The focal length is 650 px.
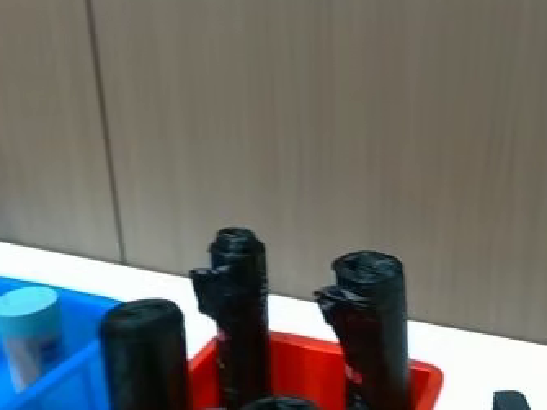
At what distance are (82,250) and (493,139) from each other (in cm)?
52.1

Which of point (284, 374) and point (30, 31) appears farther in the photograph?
point (30, 31)

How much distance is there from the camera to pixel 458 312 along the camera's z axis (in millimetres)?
623

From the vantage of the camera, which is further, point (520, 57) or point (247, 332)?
point (520, 57)

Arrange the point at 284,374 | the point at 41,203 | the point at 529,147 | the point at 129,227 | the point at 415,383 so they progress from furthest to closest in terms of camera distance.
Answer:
the point at 41,203 → the point at 129,227 → the point at 529,147 → the point at 284,374 → the point at 415,383

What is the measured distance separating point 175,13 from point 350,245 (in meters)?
0.290

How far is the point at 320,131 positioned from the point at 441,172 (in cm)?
12.4

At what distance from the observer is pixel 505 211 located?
56.9 cm

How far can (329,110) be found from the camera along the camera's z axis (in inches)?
24.24

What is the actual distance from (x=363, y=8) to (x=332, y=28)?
1.36 inches

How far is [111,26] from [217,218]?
228 millimetres

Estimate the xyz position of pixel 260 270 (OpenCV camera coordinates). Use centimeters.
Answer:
(-0.8, 4.5, 44.5)

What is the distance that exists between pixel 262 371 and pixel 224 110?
29.8 cm

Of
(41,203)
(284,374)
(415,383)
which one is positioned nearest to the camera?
(415,383)

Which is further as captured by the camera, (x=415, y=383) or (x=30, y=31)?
(x=30, y=31)

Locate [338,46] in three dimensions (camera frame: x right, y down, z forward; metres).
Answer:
(0.061, -0.146, 0.591)

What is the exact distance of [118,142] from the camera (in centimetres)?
74.3

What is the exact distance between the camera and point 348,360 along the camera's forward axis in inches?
16.04

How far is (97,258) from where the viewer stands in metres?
0.817

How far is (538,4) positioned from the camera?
0.502 meters

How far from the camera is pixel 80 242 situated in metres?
0.821

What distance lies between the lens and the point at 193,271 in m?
0.445

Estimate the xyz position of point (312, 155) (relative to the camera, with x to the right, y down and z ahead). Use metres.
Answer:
(0.040, -0.048, 0.639)
